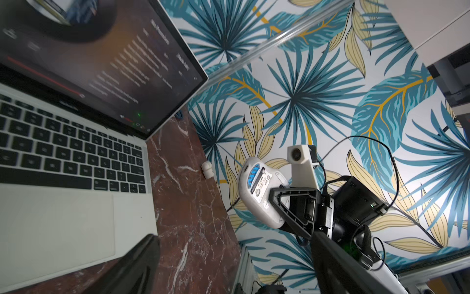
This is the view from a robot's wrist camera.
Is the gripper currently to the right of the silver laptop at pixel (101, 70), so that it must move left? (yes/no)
yes
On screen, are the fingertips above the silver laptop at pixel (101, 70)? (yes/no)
no
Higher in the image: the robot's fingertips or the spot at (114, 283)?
the robot's fingertips
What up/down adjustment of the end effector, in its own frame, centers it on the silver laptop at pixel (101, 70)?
0.071 meters up
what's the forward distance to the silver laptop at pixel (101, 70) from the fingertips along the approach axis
0.211 meters
